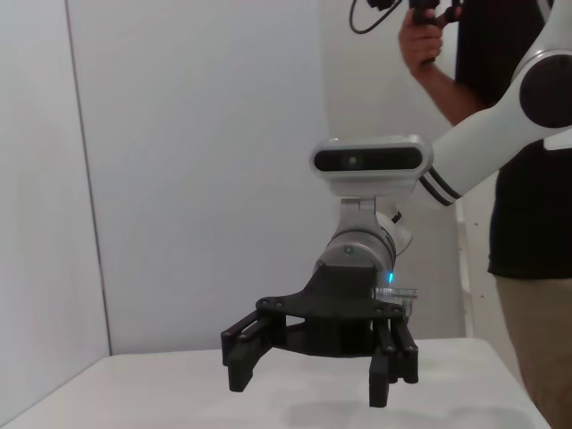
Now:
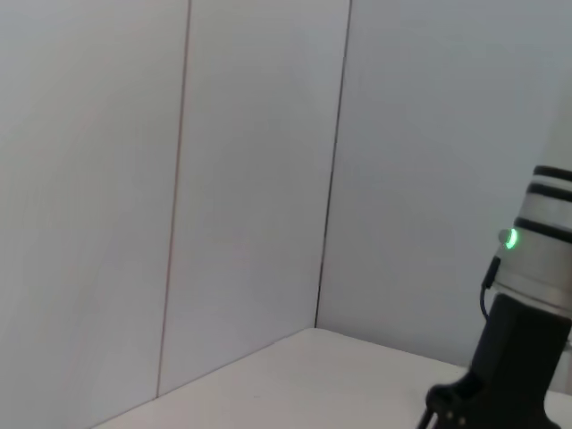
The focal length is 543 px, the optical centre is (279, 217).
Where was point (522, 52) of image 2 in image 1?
[241, 47]
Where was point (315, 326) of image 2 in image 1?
[111, 354]
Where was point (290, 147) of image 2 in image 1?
[29, 172]
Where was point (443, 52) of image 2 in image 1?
[171, 56]
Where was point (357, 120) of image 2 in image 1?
[104, 134]
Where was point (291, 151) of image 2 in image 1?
[33, 177]
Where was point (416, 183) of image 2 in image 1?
[178, 185]
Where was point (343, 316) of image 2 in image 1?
[138, 335]
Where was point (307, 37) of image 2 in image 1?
[22, 55]
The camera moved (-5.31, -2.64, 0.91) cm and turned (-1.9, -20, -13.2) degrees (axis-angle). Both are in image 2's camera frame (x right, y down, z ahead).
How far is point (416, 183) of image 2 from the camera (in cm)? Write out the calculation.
In image 1: (178, 185)
Lens distortion: small
Without the rotation = (178, 185) rotated by (1.9, 20, 13.2) degrees = (380, 167)
Parallax in x = 380 - 416 = -36 px
Pixels from centre = 380 - 279 = 101 px
Depth = (focal length * move right - pixels from centre * move ahead) / parallax = (543 * (-5.31) - 101 * 0.91) / (-36) = (-2883.33 - 91.91) / (-36) = -2975.24 / (-36) = 82.6 cm
